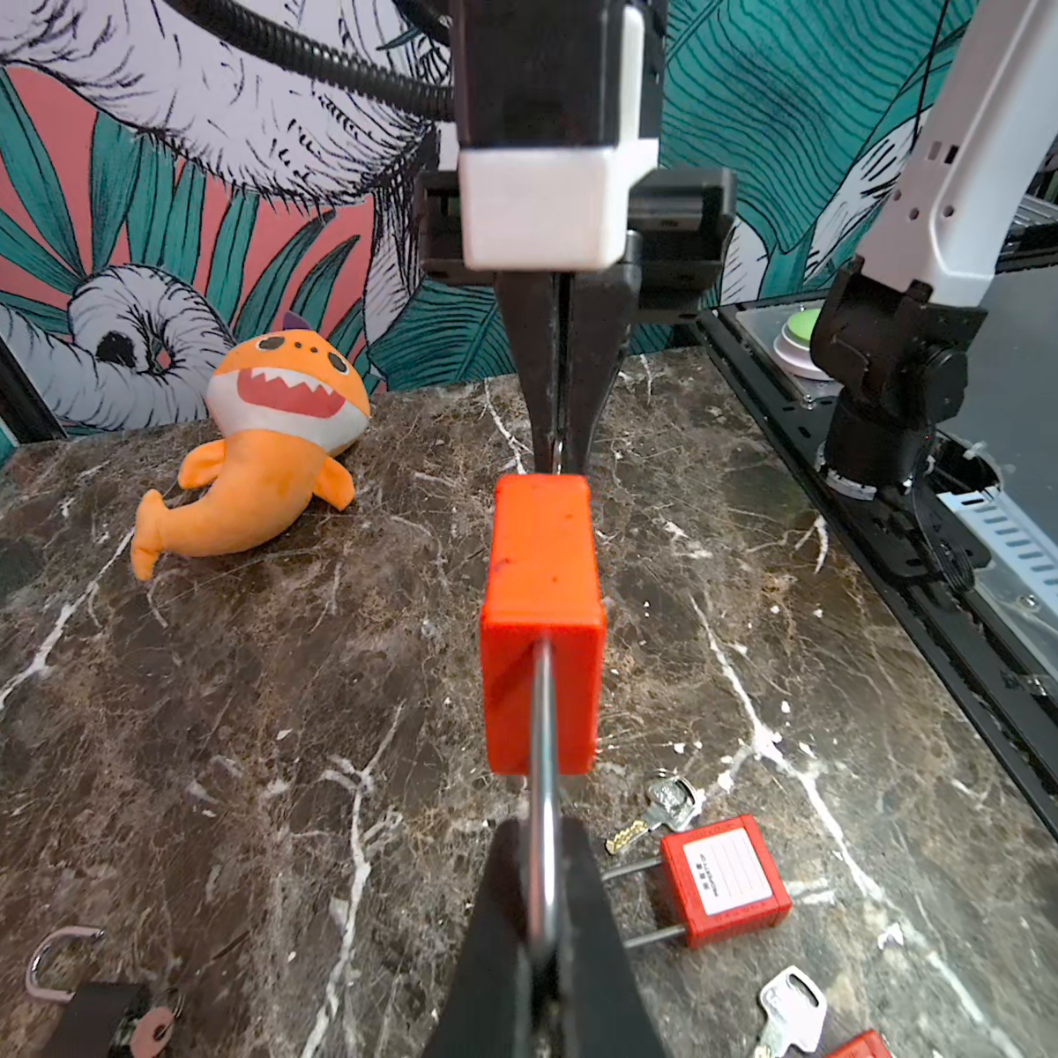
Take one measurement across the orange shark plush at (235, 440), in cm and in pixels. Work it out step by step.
Real span ≈ 13.6 cm
Endpoints: (214, 374), (268, 538)
Span in the image = √((268 - 214)² + (538 - 374)²) = 173 px
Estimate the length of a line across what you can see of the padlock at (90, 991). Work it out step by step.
Real span ≈ 5.4 cm
Endpoints: (26, 991), (149, 991)
Span in the image = 149 - 26 = 123 px
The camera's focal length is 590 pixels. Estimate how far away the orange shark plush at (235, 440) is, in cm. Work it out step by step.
Distance from the camera = focal length × real span / span in the image = 590 × 13.6 / 173 = 46.4 cm
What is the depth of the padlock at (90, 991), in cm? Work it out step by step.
Distance from the camera = focal length × real span / span in the image = 590 × 5.4 / 123 = 25.9 cm
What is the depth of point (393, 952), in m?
0.267
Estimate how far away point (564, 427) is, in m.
0.201
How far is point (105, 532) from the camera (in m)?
0.491
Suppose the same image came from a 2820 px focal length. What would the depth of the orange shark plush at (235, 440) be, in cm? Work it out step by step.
Distance from the camera = focal length × real span / span in the image = 2820 × 13.6 / 173 = 221.7 cm
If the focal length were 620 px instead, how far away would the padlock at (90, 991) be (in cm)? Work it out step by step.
Distance from the camera = focal length × real span / span in the image = 620 × 5.4 / 123 = 27.2 cm
